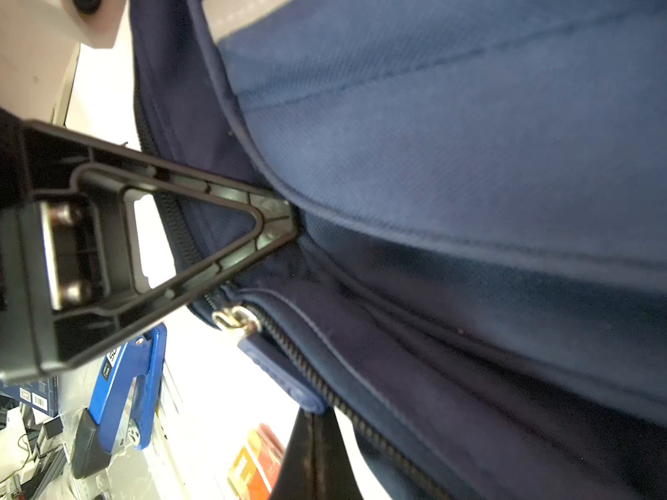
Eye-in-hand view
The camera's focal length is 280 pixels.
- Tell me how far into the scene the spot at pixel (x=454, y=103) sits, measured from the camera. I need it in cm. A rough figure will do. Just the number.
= 5
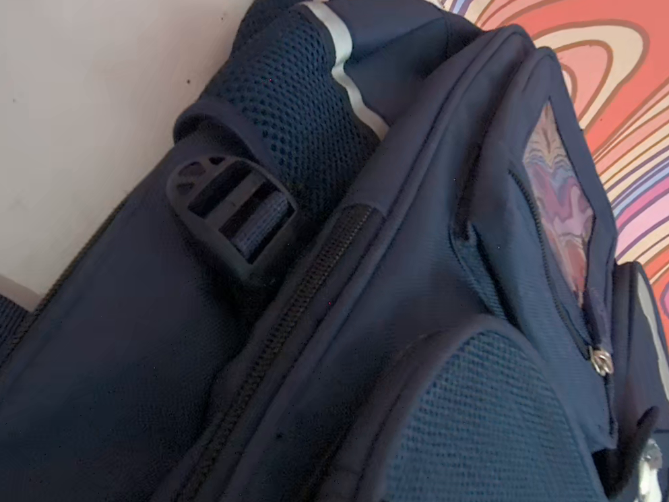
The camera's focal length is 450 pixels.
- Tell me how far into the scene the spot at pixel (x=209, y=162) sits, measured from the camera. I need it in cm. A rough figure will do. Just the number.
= 14
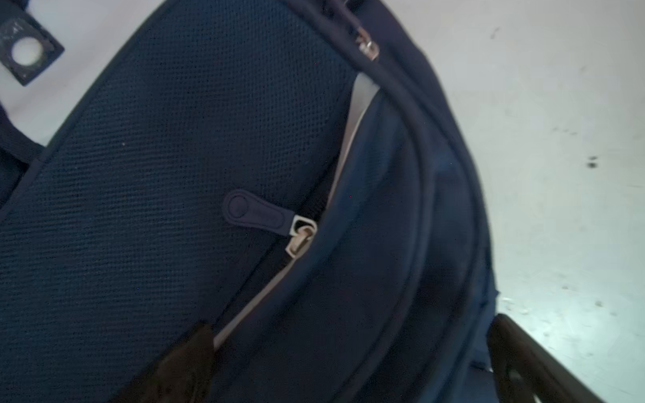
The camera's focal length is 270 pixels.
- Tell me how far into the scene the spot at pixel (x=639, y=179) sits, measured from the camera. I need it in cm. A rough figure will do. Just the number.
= 16
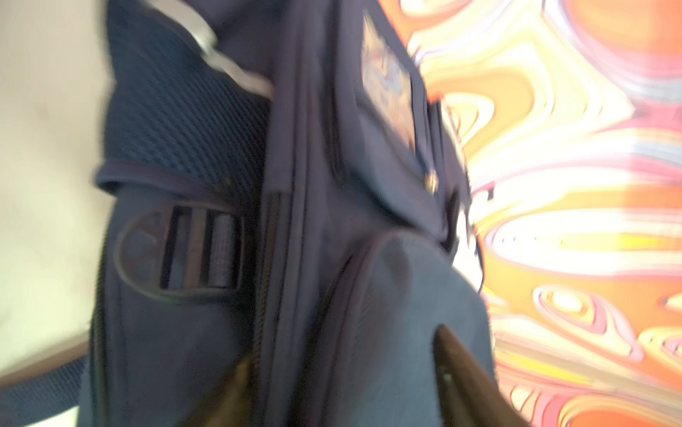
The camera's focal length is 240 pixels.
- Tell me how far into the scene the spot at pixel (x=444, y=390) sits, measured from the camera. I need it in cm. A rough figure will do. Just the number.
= 8
